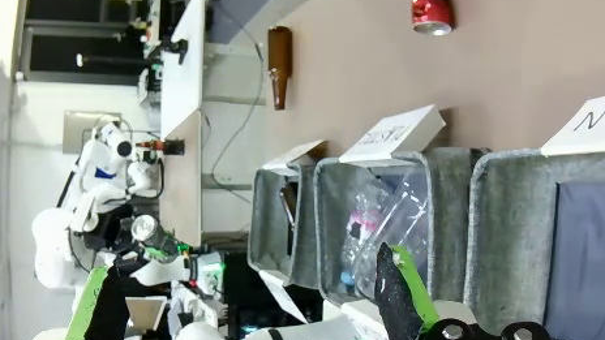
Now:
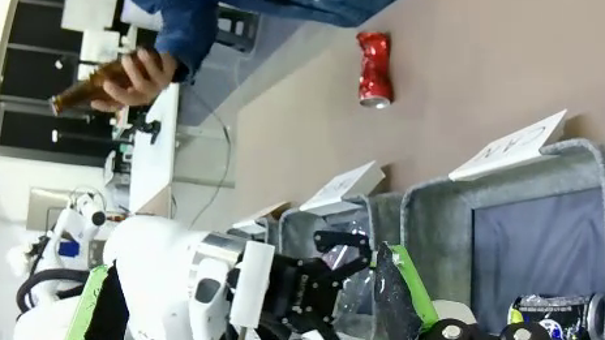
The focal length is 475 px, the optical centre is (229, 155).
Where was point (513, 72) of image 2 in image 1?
out of view
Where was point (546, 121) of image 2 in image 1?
out of view
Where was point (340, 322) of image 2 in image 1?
hidden
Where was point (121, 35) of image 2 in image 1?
out of view
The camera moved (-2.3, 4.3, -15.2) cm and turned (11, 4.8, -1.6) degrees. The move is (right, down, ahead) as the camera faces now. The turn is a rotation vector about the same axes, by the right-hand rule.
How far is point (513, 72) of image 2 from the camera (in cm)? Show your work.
Match in image 1: out of view, so can't triangulate
Depth ≈ 52.1 cm
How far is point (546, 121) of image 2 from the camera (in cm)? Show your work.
Match in image 1: out of view, so can't triangulate
Depth ≈ 42.6 cm
